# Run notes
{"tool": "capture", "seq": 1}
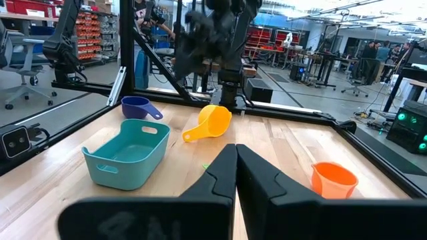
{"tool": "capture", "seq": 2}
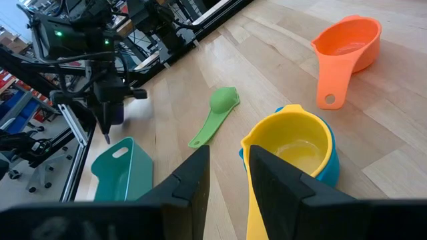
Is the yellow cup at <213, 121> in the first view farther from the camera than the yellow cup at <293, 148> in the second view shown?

Yes

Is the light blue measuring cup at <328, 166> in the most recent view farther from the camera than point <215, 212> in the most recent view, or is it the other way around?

Point <215, 212> in the most recent view

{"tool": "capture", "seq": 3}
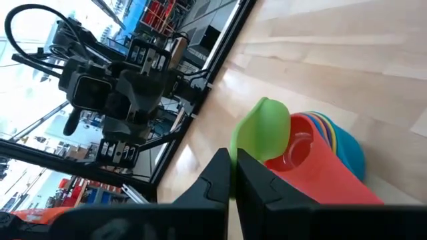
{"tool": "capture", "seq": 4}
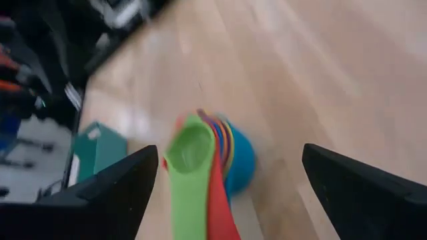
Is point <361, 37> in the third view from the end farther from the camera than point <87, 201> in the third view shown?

No

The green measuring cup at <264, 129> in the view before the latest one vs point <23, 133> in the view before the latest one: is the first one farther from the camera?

No

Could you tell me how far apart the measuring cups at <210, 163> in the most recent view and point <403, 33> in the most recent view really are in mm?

210 millimetres

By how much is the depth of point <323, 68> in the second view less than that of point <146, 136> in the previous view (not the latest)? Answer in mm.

68 millimetres

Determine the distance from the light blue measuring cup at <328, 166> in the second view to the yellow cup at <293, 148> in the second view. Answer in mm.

65 millimetres

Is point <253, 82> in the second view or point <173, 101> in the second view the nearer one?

Point <253, 82> in the second view

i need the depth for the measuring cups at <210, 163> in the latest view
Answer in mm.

181 millimetres

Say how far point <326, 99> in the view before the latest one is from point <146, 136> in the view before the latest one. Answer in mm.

252 millimetres

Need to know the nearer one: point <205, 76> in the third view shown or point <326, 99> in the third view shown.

Point <326, 99> in the third view shown

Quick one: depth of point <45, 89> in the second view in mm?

597 millimetres

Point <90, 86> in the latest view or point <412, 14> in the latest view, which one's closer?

Point <412, 14> in the latest view

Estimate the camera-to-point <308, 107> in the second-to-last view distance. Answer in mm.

292 millimetres

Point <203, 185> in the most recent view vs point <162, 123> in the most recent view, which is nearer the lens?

Point <203, 185> in the most recent view

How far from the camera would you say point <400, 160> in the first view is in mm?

2496 millimetres

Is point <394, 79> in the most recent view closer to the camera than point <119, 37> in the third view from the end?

Yes

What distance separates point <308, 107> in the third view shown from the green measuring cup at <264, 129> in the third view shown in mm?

177 millimetres

